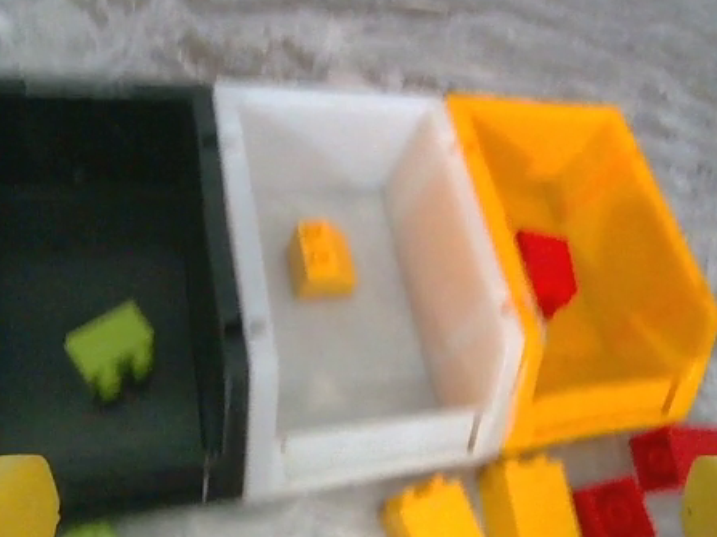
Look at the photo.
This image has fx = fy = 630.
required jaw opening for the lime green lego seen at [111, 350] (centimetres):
3
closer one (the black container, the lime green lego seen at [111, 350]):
lime green lego
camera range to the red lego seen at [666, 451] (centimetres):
34
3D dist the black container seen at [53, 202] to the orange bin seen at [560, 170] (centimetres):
30
